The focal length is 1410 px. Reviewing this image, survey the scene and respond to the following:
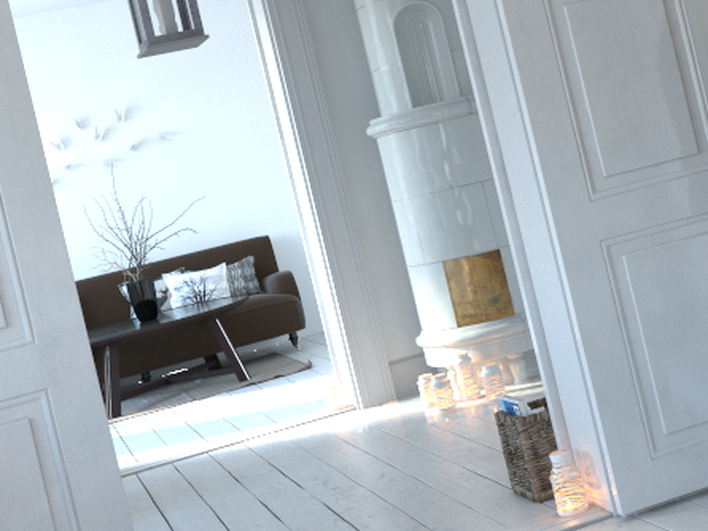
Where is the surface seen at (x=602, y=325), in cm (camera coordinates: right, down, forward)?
(69, 17, 389)

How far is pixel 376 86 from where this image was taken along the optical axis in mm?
6679

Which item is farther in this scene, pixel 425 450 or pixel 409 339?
pixel 409 339

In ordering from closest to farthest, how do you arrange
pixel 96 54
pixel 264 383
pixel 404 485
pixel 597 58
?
pixel 597 58
pixel 404 485
pixel 264 383
pixel 96 54

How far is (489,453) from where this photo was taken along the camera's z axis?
5.20 meters

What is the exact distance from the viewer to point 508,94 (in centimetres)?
397

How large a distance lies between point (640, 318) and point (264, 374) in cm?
544

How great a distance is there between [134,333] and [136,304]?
605 mm

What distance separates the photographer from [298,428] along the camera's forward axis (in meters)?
6.81

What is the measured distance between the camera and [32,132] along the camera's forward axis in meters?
3.54

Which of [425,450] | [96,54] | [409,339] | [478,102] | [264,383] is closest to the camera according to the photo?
[478,102]

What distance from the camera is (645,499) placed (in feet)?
12.9

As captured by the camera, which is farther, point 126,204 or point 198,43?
point 126,204

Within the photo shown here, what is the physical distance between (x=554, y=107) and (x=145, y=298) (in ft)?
19.0

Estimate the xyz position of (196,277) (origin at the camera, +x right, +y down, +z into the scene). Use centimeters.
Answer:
(-111, 8, 1019)

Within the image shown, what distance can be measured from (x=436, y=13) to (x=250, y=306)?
3868 millimetres

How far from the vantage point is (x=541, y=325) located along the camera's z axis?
166 inches

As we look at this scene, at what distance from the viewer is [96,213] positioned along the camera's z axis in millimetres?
10559

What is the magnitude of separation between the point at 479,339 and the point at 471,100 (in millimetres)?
1087

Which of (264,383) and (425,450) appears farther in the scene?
(264,383)

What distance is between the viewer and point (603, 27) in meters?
3.89

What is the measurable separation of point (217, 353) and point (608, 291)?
7120 mm

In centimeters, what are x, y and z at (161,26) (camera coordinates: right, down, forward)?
(-68, -85, 503)
